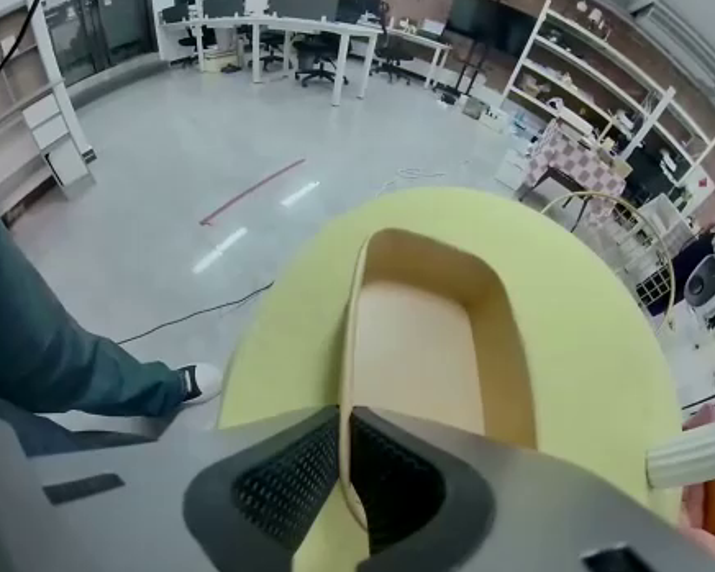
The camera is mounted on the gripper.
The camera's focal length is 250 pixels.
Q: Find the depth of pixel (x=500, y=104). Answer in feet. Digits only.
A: 10.3
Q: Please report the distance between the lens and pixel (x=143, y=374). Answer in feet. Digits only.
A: 1.7
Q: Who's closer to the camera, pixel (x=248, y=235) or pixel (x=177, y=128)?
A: pixel (x=248, y=235)
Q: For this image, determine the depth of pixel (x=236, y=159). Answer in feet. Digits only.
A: 4.8
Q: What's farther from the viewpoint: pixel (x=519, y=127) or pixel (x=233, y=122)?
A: pixel (x=519, y=127)
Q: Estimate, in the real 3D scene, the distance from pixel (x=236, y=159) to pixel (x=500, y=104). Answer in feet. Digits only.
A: 13.5
